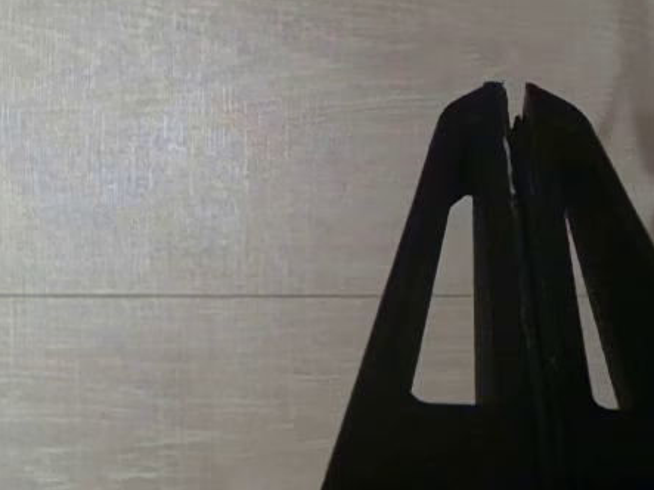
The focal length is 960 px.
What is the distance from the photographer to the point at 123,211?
584 millimetres

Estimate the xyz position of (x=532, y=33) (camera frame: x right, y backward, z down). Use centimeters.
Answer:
(12.0, -54.0, -12.3)

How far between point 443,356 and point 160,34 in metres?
0.252

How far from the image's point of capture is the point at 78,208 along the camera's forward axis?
0.588 meters

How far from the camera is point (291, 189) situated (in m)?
0.570

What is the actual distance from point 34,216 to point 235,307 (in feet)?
0.432

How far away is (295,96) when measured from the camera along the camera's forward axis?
1.844 ft

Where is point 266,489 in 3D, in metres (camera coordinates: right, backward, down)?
(-0.033, -0.595, 0.144)

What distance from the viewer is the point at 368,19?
55.1 centimetres

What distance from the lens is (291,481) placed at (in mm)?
593

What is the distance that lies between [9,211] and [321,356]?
20.5 centimetres

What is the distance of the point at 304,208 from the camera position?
1.871 ft

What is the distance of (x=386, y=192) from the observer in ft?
1.844

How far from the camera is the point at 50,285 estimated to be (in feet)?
1.956

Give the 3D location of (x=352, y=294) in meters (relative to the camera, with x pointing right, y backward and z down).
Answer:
(0.017, -0.573, 0.028)
